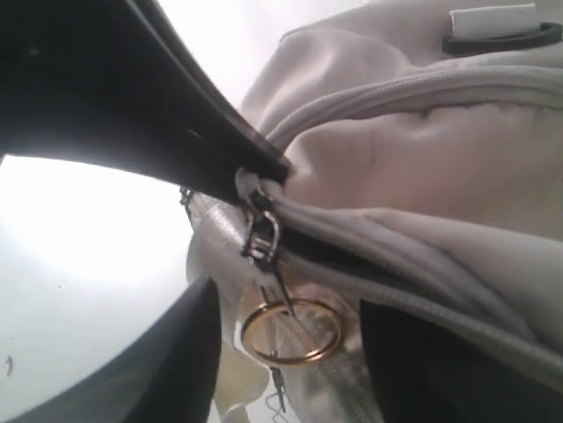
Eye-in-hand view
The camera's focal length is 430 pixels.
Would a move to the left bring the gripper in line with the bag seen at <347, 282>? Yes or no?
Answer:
no
